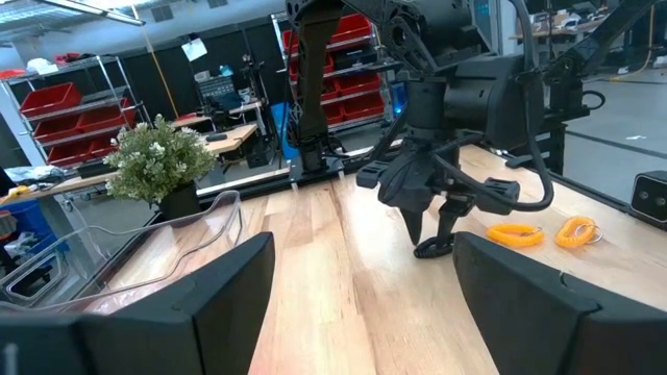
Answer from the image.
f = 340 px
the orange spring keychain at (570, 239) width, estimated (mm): 45
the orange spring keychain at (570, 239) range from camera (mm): 373
